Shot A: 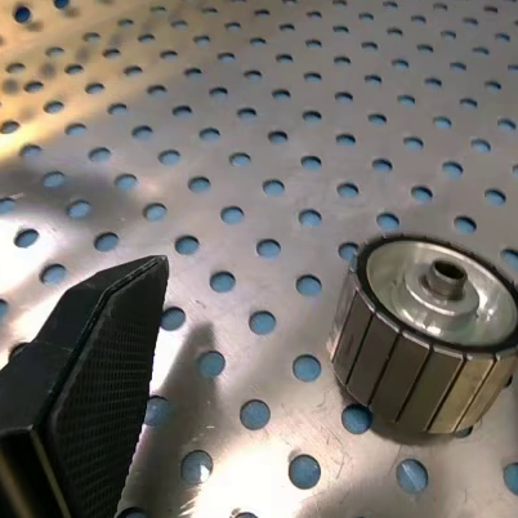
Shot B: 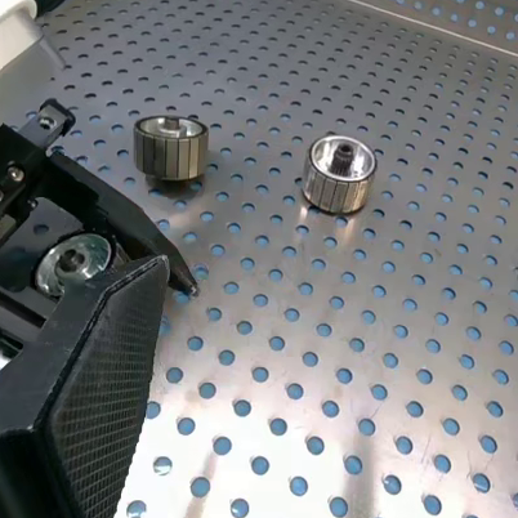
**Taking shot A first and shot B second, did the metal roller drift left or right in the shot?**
Left.

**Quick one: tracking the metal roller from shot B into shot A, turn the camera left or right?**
Right.

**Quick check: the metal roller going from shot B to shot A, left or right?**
Right.

